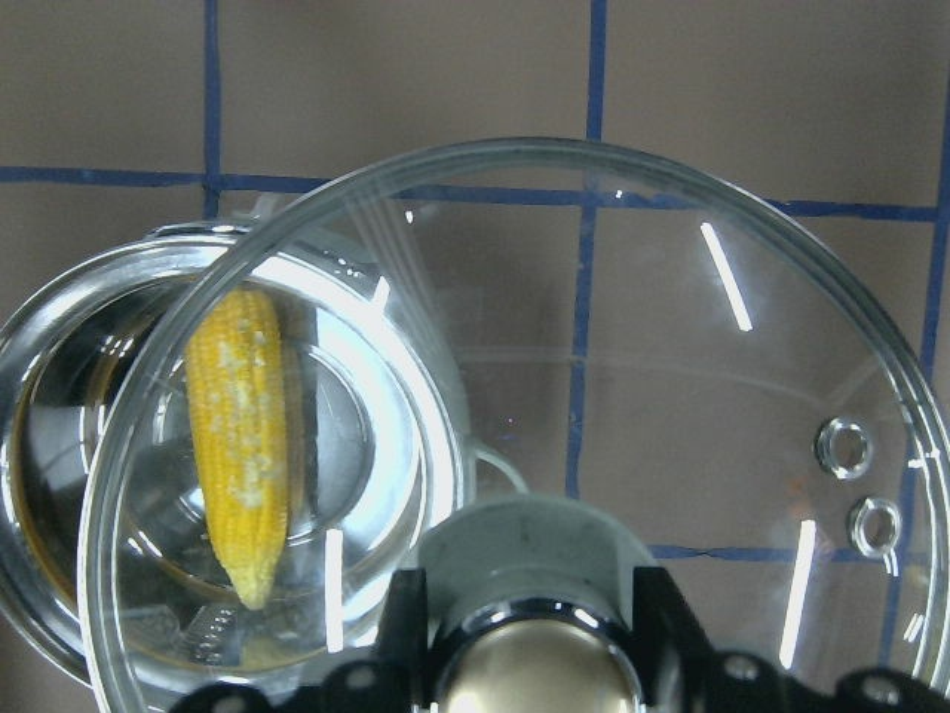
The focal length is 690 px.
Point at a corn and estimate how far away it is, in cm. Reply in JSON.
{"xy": [232, 355], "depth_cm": 35.7}
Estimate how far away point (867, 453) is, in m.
0.347
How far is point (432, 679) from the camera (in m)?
0.132
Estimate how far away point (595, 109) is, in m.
0.439
